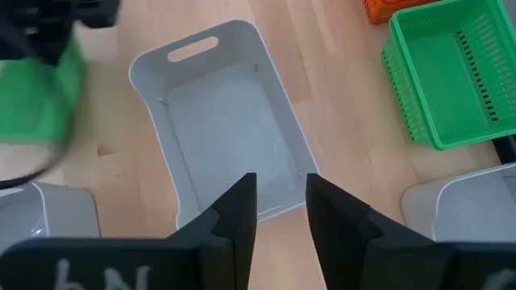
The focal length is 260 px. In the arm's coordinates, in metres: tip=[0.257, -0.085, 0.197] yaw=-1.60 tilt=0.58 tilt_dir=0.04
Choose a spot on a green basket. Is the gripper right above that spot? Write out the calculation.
Green basket: pixel (448, 55)
Going straight down, the gripper lands at: (274, 197)
Offset right in the image ≈ 0.223 m
Offset up in the image ≈ 0.176 m
Image right, in the arm's axes = (cos(yaw), sin(yaw)) = (cos(-1.60), sin(-1.60)) = (-0.029, -1.000)
Image up, in the arm's axes = (-sin(yaw), cos(yaw)) = (1.000, -0.029)
Move = offset right × image right + offset up × image up = 0.223 × (-0.029, -1.000) + 0.176 × (1.000, -0.029) = (0.170, -0.228) m
Target = tip + move = (0.257, -0.085) + (0.170, -0.228) = (0.427, -0.313) m
Distance to move = √(0.170² + (-0.228)²) = 0.284 m
Lined up (within 0.02 m)? 0.284 ≥ 0.02, so no
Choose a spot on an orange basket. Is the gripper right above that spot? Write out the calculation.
Orange basket: pixel (380, 12)
Going straight down, the gripper lands at: (274, 197)
Offset right in the image ≈ 0.134 m
Offset up in the image ≈ 0.221 m
Image right, in the arm's axes = (cos(yaw), sin(yaw)) = (cos(-1.60), sin(-1.60)) = (-0.029, -1.000)
Image up, in the arm's axes = (-sin(yaw), cos(yaw)) = (1.000, -0.029)
Move = offset right × image right + offset up × image up = 0.134 × (-0.029, -1.000) + 0.221 × (1.000, -0.029) = (0.217, -0.140) m
Target = tip + move = (0.257, -0.085) + (0.217, -0.140) = (0.474, -0.225) m
Distance to move = √(0.217² + (-0.140)²) = 0.258 m
Lined up (within 0.02 m)? 0.258 ≥ 0.02, so no
